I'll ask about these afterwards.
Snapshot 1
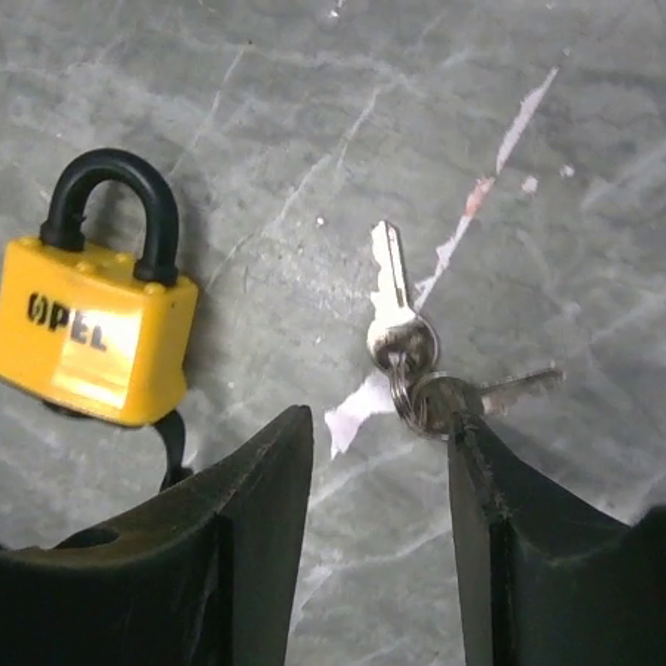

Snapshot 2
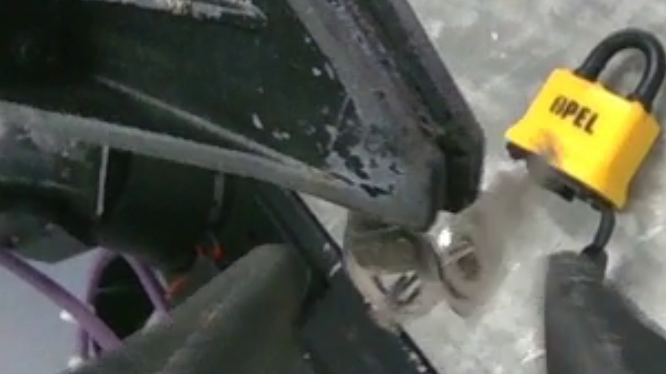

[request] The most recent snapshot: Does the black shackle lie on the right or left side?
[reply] right
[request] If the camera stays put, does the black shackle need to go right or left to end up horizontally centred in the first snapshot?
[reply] right
